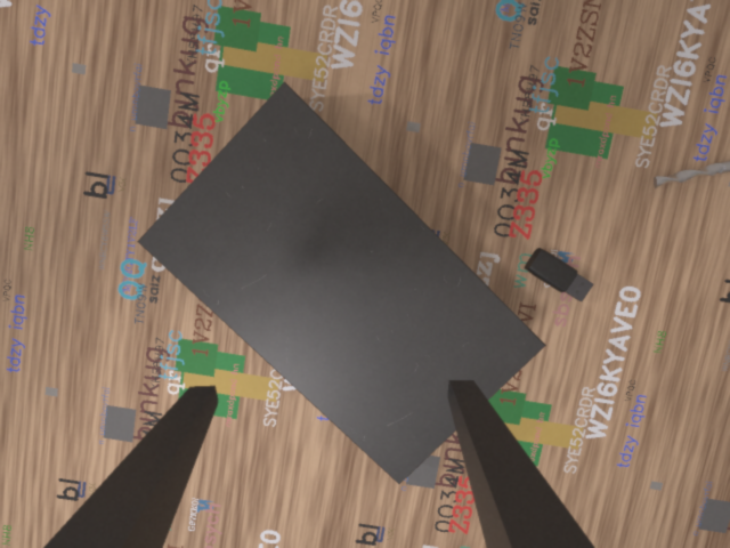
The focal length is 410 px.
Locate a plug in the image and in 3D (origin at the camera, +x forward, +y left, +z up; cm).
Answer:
[558,274], at (22.7, -10.7, 0.0)

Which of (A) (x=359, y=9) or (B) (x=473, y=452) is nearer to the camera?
(B) (x=473, y=452)

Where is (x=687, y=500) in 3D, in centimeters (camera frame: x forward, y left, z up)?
(25.1, -19.8, -13.9)

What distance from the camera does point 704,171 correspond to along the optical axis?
0.732ft

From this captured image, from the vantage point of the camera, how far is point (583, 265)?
0.235 m

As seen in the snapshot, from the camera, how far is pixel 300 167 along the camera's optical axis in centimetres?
20.1

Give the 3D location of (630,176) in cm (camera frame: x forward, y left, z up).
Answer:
(22.9, -14.8, 5.5)

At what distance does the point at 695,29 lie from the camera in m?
0.221

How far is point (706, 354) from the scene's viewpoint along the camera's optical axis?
0.241 metres

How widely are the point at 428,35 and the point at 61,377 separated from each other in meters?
0.285

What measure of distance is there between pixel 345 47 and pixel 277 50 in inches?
1.43

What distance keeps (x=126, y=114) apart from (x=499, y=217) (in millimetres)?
214

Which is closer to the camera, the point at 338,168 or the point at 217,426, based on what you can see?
the point at 338,168

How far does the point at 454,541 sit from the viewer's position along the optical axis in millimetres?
254

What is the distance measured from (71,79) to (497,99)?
0.761ft

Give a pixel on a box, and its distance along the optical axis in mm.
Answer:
[338,283], 207 mm

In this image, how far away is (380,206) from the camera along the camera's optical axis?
20.3 cm

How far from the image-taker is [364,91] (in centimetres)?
22.4

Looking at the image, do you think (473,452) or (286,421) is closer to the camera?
(473,452)
